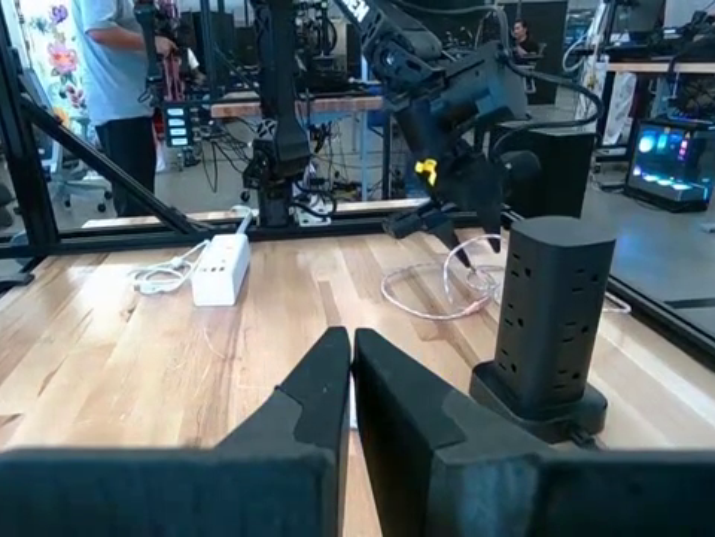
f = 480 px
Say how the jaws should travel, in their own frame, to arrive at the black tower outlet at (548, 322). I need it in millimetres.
142 to the right, 86 down, 176 forward
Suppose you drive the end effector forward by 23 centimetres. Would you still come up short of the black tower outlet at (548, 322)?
no
